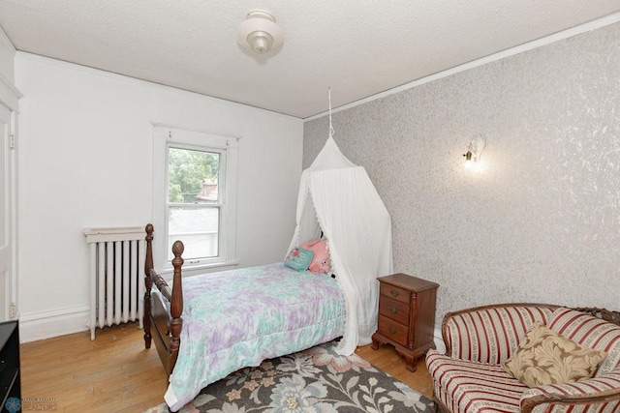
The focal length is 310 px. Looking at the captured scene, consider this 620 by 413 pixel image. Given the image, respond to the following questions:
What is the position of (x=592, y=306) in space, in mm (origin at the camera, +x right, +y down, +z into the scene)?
(1933, 683, 2092)

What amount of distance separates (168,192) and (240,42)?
2199mm

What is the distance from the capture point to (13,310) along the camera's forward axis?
272cm

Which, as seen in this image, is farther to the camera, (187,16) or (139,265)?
(139,265)

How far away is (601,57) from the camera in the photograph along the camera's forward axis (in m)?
2.08

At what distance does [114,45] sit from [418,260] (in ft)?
11.3

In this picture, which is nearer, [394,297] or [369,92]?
[394,297]

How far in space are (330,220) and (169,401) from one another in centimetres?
196

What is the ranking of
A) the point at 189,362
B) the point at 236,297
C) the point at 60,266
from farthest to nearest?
1. the point at 60,266
2. the point at 236,297
3. the point at 189,362

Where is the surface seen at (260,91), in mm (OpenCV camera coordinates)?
(-592, -1368, 3627)

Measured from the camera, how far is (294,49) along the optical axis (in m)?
2.56

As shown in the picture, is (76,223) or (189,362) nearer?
(189,362)

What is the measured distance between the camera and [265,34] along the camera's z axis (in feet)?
6.64

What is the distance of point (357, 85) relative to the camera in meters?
3.34

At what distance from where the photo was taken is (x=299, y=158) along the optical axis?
4793 millimetres

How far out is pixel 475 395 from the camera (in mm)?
1639

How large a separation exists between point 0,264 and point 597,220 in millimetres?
4452

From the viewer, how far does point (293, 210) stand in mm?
4719

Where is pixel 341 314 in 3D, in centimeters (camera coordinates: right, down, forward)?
(30, 103, 289)

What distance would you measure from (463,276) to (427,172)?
3.44 ft

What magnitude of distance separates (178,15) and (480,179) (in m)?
2.71

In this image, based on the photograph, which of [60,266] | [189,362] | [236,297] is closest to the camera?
[189,362]

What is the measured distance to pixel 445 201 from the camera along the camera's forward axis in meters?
2.94
